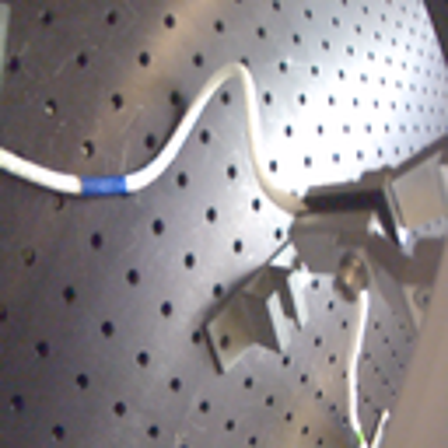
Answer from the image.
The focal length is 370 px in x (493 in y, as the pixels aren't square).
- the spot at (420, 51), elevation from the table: 0.0 centimeters
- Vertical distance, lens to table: 18.4 centimeters
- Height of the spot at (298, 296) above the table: 2.5 centimeters
